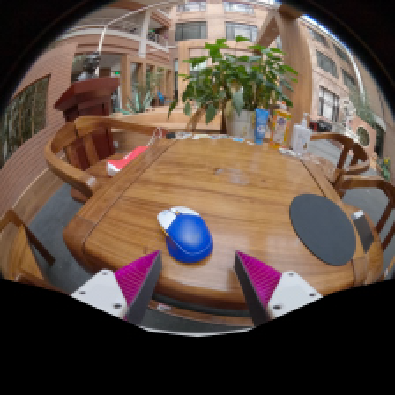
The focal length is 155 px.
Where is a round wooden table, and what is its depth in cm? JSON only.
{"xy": [229, 186], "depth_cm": 35.0}
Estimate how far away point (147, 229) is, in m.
0.243
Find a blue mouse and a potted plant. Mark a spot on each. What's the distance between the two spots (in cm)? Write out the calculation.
Blue mouse: pixel (189, 237), depth ≈ 19.9 cm
Potted plant: pixel (239, 80), depth ≈ 84.1 cm
Offset across the image ≈ 94.6 cm
Depth offset = 84.1 - 19.9 = 64.2 cm
Straight-line distance = √(offset across the image² + depth offset²) = √(94.6² + 64.2²) = 114.3 cm
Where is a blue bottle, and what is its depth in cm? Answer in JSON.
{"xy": [263, 126], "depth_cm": 57.0}
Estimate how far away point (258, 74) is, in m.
0.662
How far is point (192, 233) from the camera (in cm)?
20.3
